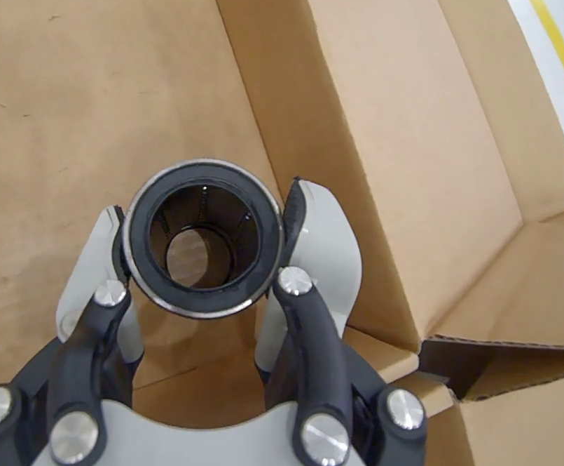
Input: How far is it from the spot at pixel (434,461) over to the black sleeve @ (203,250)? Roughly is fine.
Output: 14 centimeters.
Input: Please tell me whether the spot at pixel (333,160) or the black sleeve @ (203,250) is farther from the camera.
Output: The black sleeve @ (203,250).
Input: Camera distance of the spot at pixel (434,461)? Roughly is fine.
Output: 16 centimeters.
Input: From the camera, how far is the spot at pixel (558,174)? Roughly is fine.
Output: 29 centimeters.
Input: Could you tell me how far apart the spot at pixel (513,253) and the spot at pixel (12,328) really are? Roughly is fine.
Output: 28 centimeters.
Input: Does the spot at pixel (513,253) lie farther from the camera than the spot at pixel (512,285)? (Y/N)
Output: Y.
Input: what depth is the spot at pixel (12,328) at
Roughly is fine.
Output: 14 centimeters.
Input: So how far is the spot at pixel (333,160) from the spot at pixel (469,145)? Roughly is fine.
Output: 13 centimeters.
